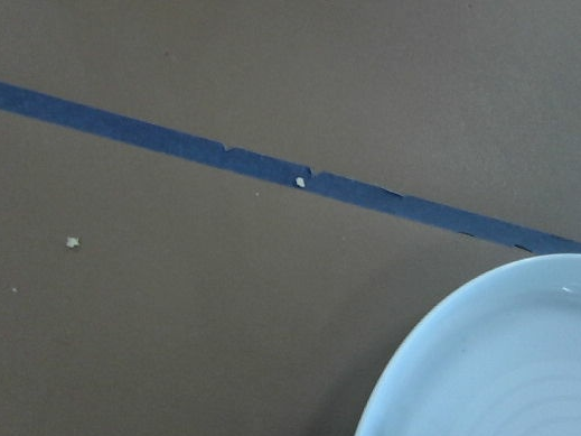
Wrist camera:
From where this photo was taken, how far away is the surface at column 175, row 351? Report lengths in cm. 16.7 centimetres
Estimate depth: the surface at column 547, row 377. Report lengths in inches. 7.1 inches
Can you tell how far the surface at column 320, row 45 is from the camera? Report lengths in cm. 21.2 centimetres
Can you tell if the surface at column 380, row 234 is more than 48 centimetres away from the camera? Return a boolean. false
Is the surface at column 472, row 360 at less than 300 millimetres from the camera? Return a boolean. true
